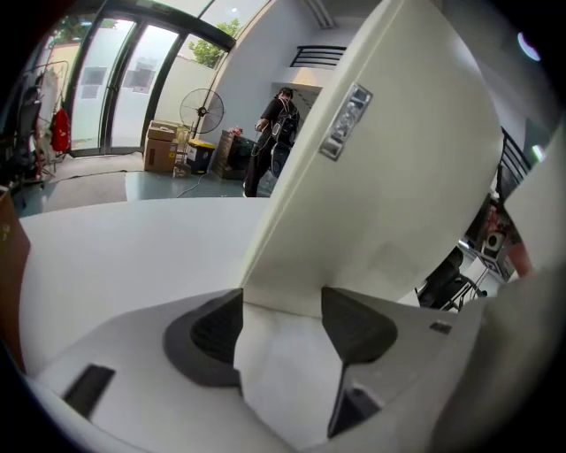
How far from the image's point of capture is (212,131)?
2189 millimetres

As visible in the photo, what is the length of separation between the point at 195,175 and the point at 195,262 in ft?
8.109

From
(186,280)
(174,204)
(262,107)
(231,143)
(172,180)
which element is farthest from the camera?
(262,107)

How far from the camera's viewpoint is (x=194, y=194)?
5.058 ft

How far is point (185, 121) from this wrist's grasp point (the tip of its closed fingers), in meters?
3.078

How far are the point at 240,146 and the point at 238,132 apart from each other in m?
0.261

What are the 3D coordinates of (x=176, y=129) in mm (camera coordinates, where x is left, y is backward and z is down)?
(1760, -1547, -1546)

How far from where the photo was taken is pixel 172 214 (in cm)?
16.5

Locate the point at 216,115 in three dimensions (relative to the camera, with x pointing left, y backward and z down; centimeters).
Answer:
(128.8, -195.9, -207.0)

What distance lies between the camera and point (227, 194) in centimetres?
197.9

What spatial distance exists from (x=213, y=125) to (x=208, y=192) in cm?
152.0

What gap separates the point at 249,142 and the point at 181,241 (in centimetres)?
266.9

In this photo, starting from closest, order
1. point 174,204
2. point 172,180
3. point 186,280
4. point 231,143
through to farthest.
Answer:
point 186,280 < point 174,204 < point 172,180 < point 231,143

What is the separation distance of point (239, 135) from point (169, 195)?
61.21 inches

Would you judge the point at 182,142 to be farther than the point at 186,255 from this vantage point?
Yes

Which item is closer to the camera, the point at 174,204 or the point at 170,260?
the point at 170,260

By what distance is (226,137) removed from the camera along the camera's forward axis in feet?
6.738

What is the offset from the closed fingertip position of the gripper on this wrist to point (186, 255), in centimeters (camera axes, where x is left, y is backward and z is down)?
(11.9, -2.0, -1.7)

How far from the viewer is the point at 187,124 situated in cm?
176.8

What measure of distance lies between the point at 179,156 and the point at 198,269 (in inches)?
96.50

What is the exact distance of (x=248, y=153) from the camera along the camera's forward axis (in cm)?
238.0

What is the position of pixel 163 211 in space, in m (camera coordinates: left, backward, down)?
(0.182, -0.160, -0.019)

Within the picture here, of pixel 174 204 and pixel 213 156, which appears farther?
pixel 213 156

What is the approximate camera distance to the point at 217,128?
87.35 inches

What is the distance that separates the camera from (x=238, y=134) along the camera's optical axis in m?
2.031
